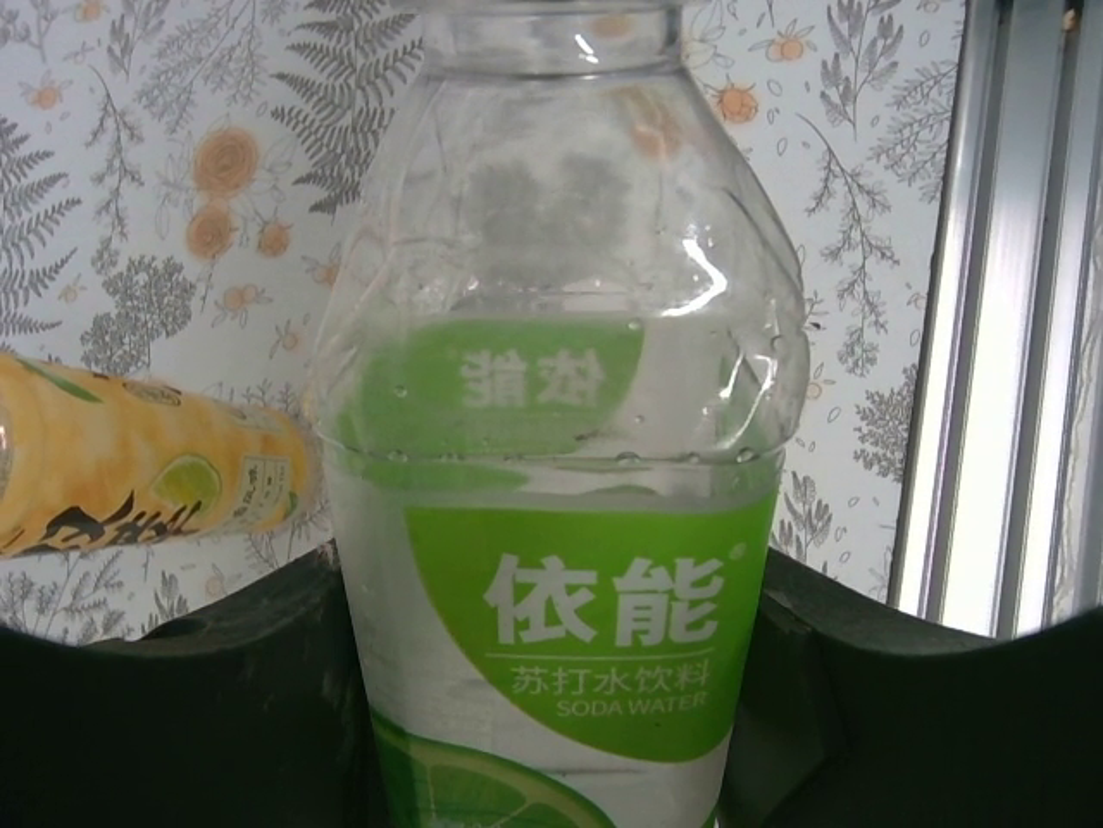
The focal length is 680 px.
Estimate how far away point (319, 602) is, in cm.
8.0
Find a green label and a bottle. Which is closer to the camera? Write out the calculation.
Green label: at (607, 621), depth: about 7.5 cm
Bottle: at (112, 461), depth: about 20.6 cm
Depths: 7.5 < 20.6
Answer: green label
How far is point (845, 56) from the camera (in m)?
0.328
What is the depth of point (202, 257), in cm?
37.0
